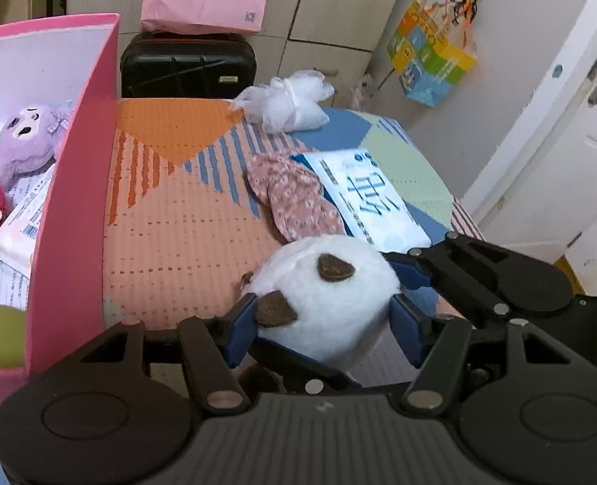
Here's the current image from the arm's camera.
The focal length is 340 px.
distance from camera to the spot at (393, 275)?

6 inches

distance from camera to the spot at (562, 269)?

52 inches

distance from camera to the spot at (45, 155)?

8 inches

